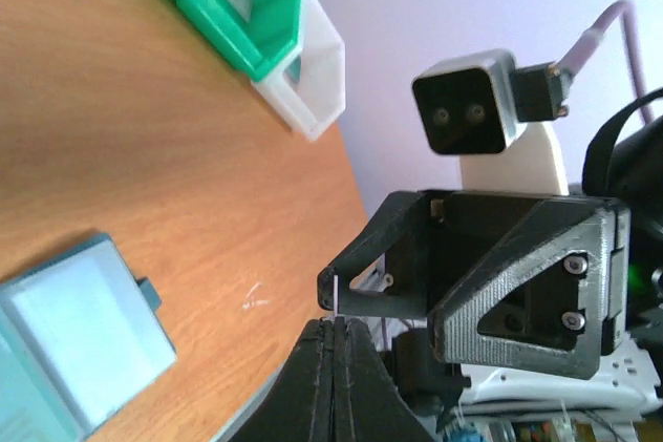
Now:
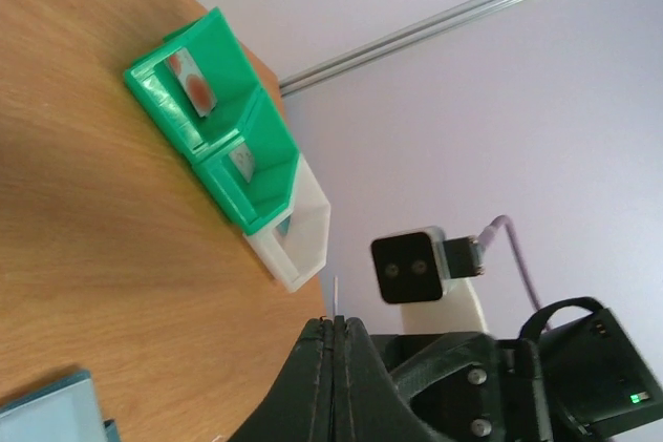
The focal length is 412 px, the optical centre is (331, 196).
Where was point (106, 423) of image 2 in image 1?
[139, 281]
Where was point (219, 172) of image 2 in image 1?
[210, 6]
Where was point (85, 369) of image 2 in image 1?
[104, 232]
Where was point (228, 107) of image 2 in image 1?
out of view
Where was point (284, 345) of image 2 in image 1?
[311, 196]
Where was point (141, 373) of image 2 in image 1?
[166, 232]
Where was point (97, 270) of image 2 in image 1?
[90, 129]
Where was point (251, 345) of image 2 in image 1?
[277, 198]
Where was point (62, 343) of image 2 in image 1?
[71, 209]
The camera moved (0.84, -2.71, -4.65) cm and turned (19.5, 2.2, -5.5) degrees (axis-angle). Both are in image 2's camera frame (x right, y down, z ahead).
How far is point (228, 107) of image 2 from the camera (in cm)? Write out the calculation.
Same point in image 1: out of view, so can't triangulate
Depth ≈ 55.2 cm
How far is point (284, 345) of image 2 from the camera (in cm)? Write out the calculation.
Same point in image 1: (311, 196)
Lens distortion: small
With the camera's turn undone = (311, 196) rotated by (-19.5, -2.2, 5.5) degrees = (286, 339)
Parallax in y = 339 − 345 = -6 px, too small to triangulate
Depth ≈ 58.9 cm
